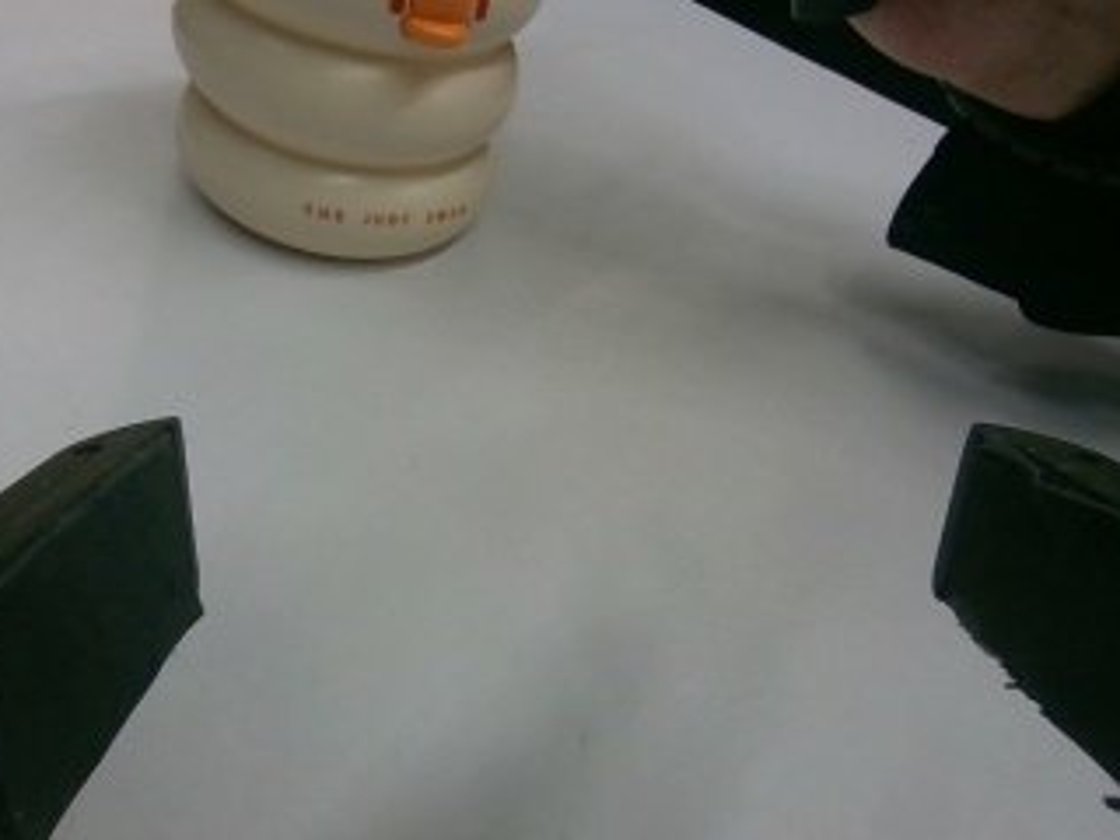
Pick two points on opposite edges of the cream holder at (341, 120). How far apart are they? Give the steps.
Physical size ≈ 9.5 cm
Edge pixels: (180, 129), (498, 129)
Size in the image = 498 − 180 = 318 px
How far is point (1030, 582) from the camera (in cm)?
7.6
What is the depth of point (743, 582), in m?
0.194
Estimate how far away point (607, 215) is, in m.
0.306
